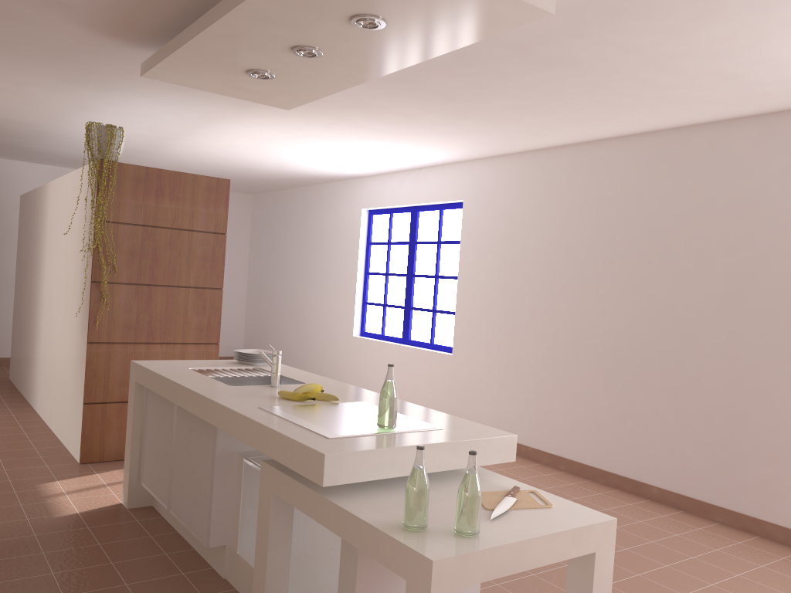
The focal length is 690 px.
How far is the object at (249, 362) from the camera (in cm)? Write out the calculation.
Opposite edges: (234, 360), (265, 362)
True span ≈ 18.2 cm
Span in the image = √((265 - 234)² + (362 - 360)²) = 31 px
Depth = focal length · true span / span in the image = 690 · 18.2 / 31 = 405.1 cm
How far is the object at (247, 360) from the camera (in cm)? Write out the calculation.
Opposite edges: (235, 360), (263, 359)
True span ≈ 16.3 cm
Span in the image = √((263 - 235)² + (360 - 359)²) = 28 px
Depth = focal length · true span / span in the image = 690 · 16.3 / 28 = 401.7 cm
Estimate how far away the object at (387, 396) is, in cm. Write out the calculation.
Opposite edges: (391, 363), (386, 428)
True span ≈ 23.5 cm
Span in the image = √((391 - 386)² + (428 - 363)²) = 65 px
Depth = focal length · true span / span in the image = 690 · 23.5 / 65 = 249.5 cm
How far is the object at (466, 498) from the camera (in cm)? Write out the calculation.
Opposite edges: (471, 450), (466, 536)
True span ≈ 24.1 cm
Span in the image = √((471 - 466)² + (536 - 450)²) = 86 px
Depth = focal length · true span / span in the image = 690 · 24.1 / 86 = 193.4 cm
